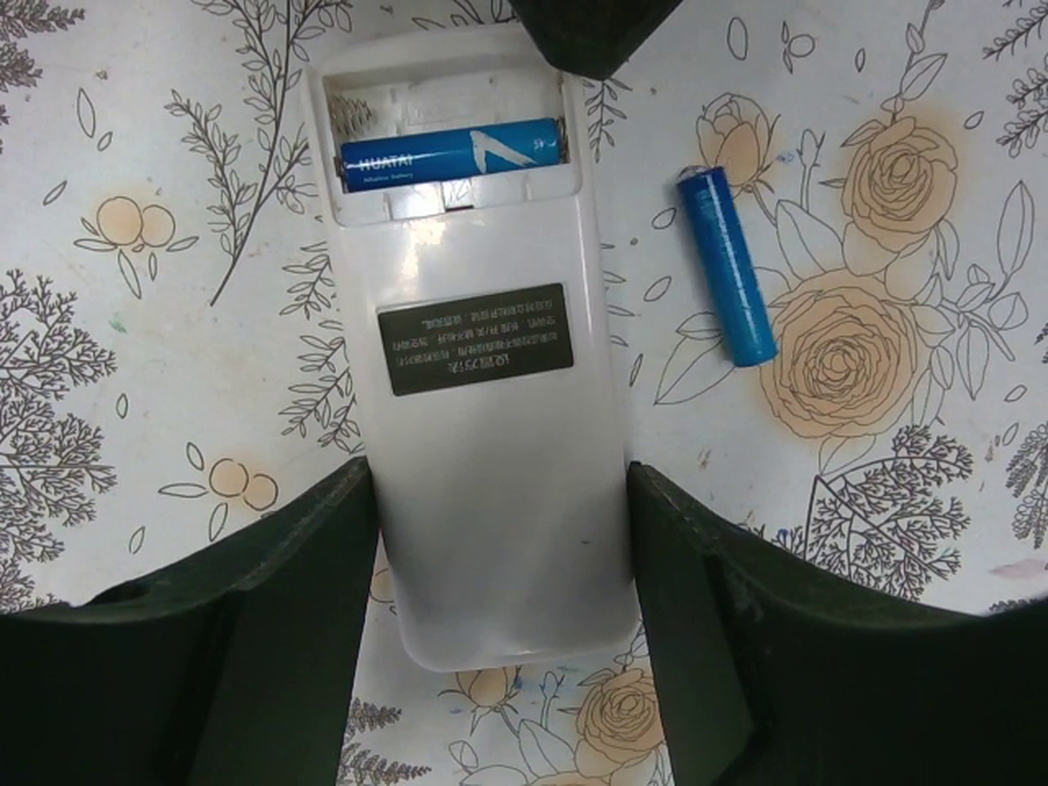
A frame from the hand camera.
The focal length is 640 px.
The width across the black label works out to 0.6 inches.
The maximum extent of the black label is roughly 1.4 inches.
The distance between the lens and the black label is 5.0 inches.
